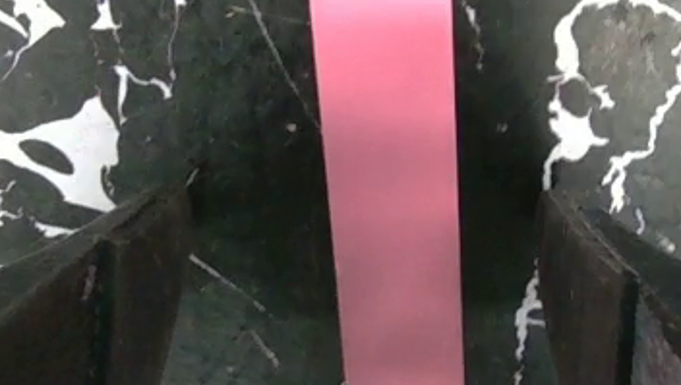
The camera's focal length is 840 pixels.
Given pixel <355, 254> and the pink rail at <374, 20>, the farther one from the lens is pixel <355, 254>.
Measured from the camera, pixel <28, 382> is 8.9 centimeters away.
From the camera's viewpoint, the farther of pixel <308, 20> and pixel <529, 347> is pixel <529, 347>.
Pixel <496, 258> appears at a camera distance of 15.8 centimeters.
The nearer to the camera, of pixel <426, 382> and pixel <358, 86>, is pixel <358, 86>.
From the pink rail at <374, 20> to pixel <358, 86> it is 1.2 centimeters.
Taking depth into account, pixel <28, 382> and pixel <308, 20> are 7.4 centimeters apart.
